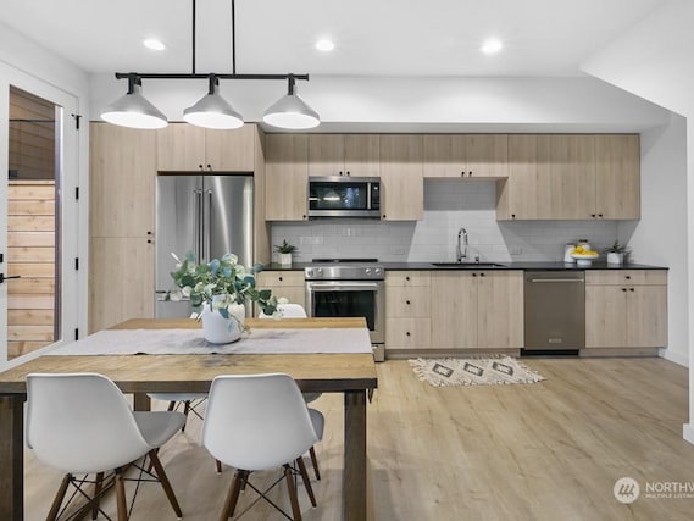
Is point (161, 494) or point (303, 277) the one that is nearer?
point (161, 494)

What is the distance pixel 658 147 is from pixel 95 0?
5144mm

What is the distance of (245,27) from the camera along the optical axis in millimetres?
3265

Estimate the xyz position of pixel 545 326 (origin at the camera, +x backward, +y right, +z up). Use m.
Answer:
(-4.47, 2.04, -0.67)

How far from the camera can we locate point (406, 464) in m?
2.44

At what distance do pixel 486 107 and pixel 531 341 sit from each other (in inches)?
93.8

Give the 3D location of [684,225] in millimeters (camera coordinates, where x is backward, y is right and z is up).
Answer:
(-4175, 3243, 340)

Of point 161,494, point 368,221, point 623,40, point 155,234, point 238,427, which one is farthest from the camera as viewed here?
point 368,221

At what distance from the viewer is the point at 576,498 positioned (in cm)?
210

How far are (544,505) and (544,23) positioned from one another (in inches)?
123

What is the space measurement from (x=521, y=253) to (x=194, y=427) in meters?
3.96

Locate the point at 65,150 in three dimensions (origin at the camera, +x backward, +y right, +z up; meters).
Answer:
(-3.87, -2.47, 0.96)

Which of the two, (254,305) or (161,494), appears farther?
(254,305)

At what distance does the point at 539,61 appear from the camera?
384 centimetres

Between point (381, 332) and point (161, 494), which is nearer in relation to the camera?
point (161, 494)

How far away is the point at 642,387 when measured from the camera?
3626mm

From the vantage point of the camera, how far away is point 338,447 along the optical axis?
2.66 metres

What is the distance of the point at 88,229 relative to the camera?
13.7 ft

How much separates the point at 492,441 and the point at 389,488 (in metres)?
0.85

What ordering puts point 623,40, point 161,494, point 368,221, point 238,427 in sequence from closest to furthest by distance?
point 238,427 < point 161,494 < point 623,40 < point 368,221

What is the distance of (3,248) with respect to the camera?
316 cm

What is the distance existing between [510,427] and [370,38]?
3026mm

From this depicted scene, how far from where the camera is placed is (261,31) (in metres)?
3.32
